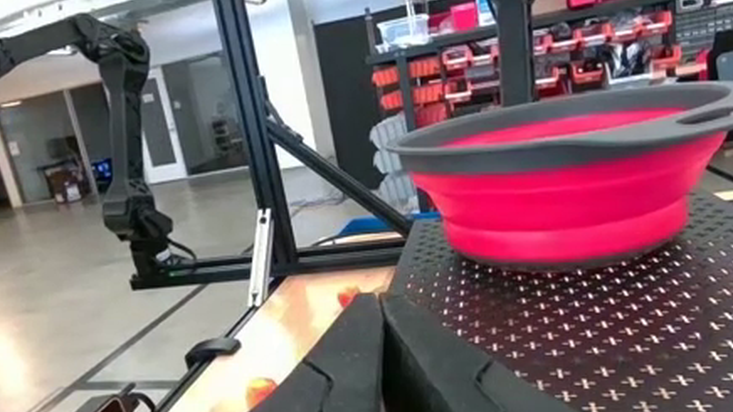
Depth estimate for point (x=469, y=295), please.
326mm
how about point (x=192, y=5), is it farther than 13000mm from the camera
(Y/N)
N
Looking at this photo, is point (x=377, y=276) farther from the camera than point (x=545, y=397)? (Y/N)
Y
Could you tell me how far apart point (x=155, y=227) and point (x=454, y=367) really are?
1166mm
Which object, point (x=155, y=227) or point (x=548, y=150), has more distance to the camera?
point (x=155, y=227)
